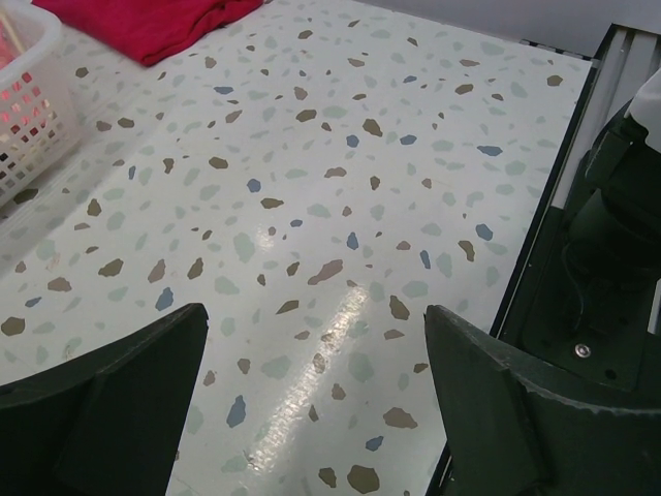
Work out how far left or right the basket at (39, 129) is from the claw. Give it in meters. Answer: left by 0.242 metres
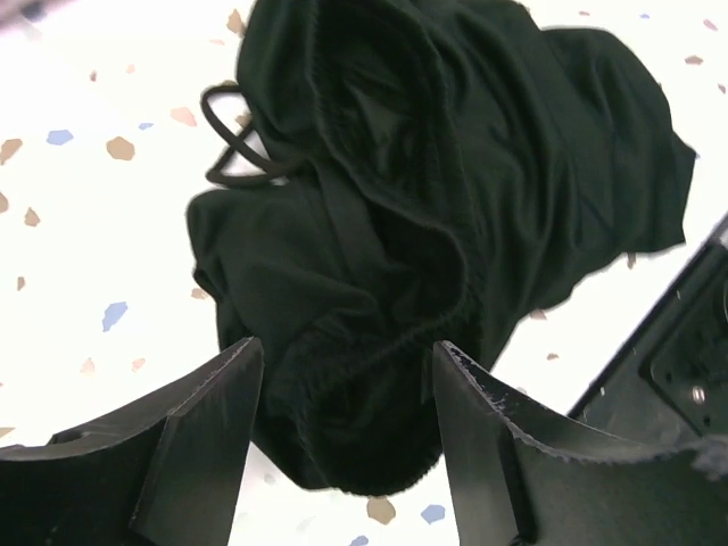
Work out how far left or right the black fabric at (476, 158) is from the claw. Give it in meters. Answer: right by 0.072 metres
